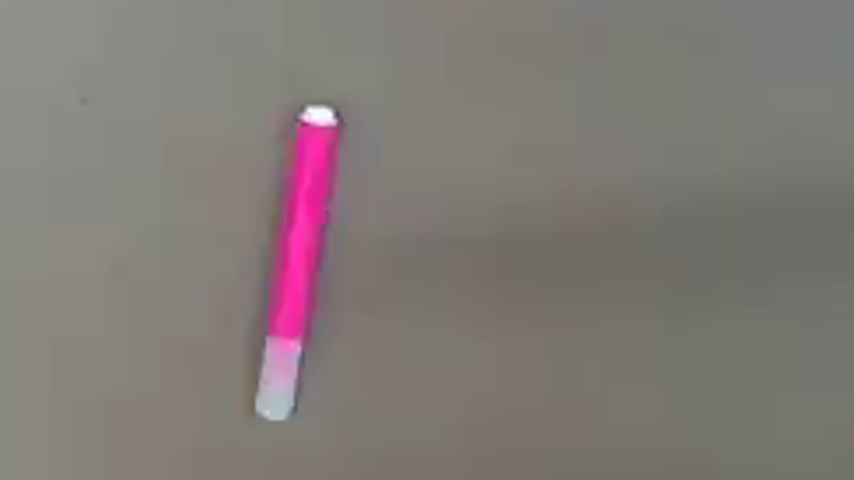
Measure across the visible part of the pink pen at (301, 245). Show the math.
Real size ≈ 13.5 cm
Opposite edges: (274, 422), (323, 107)
Apparent size = √((323 - 274)² + (422 - 107)²) = 319 px
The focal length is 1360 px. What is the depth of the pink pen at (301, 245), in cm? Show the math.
Distance = focal length × real size / apparent size = 1360 × 13.5 / 319 = 57.6 cm
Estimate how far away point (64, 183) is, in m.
0.56
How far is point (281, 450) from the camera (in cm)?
58.5
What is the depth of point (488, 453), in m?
0.59
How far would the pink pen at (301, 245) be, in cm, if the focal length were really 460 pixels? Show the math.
Distance = focal length × real size / apparent size = 460 × 13.5 / 319 = 19.5 cm
